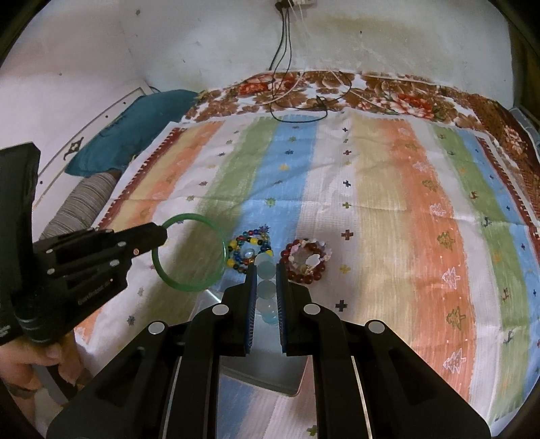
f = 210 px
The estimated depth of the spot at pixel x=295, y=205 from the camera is 14.5 in.
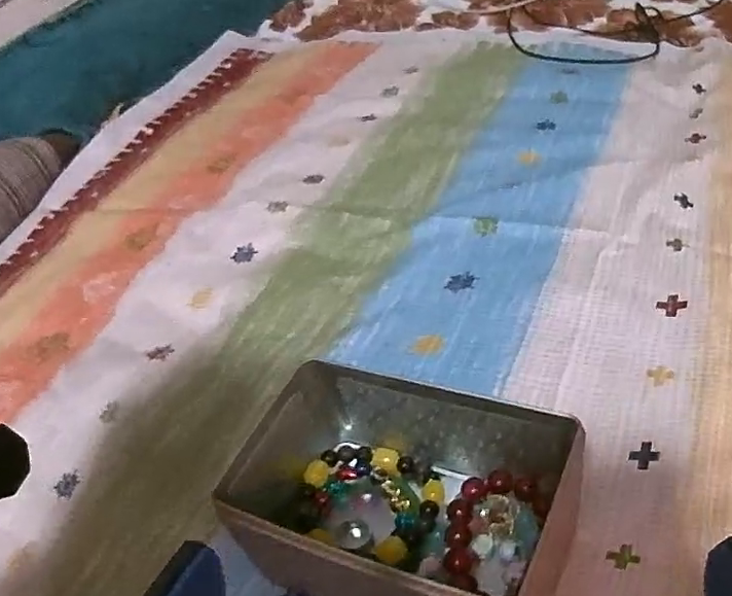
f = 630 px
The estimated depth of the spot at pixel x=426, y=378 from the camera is 14.4 in.
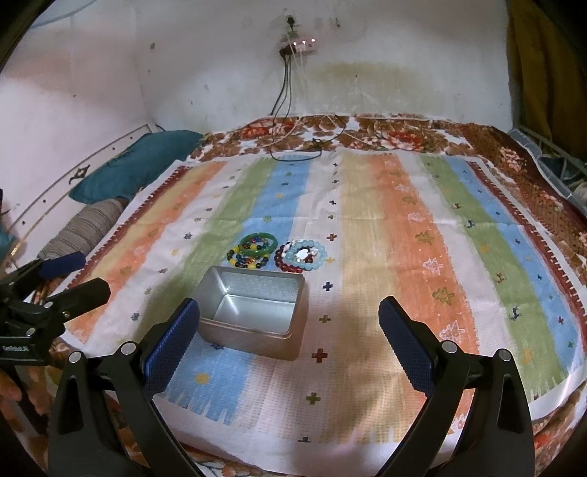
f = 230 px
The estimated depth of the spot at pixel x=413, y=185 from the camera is 21.1 in.
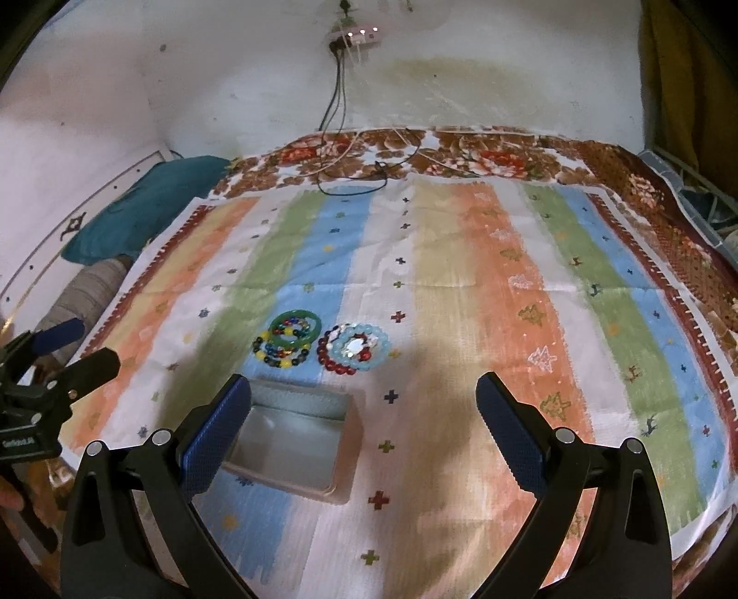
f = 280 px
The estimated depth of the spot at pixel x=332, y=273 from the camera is 17.8 in.
